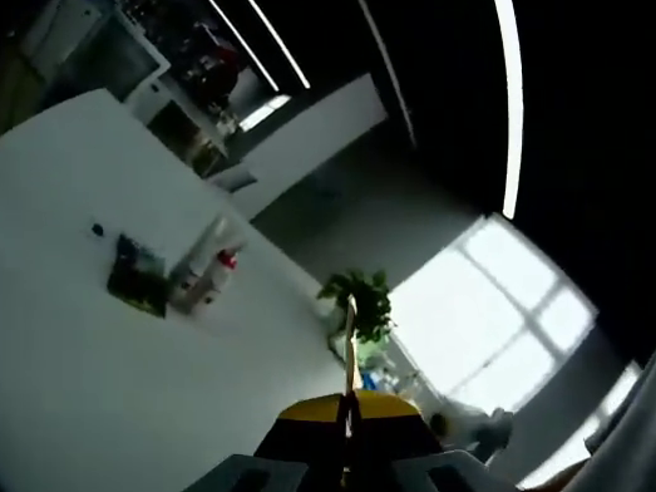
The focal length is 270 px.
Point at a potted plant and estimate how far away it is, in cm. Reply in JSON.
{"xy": [370, 289], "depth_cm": 125.2}
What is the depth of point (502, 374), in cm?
203.8
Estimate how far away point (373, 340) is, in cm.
132.9
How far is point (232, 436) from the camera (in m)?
0.314
